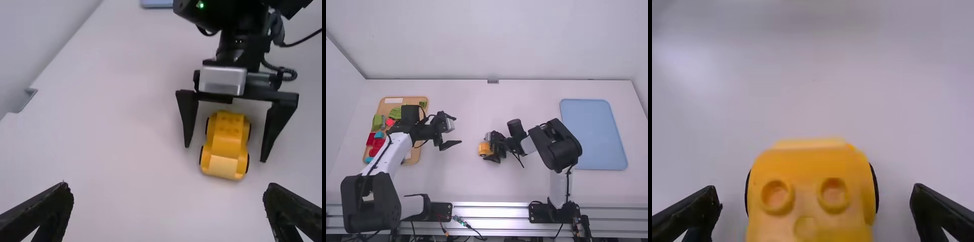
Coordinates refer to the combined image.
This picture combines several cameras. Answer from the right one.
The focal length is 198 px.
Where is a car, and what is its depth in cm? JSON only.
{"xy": [810, 202], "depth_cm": 7.5}
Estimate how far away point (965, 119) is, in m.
0.14
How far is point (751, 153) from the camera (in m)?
0.13
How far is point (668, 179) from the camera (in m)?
0.13
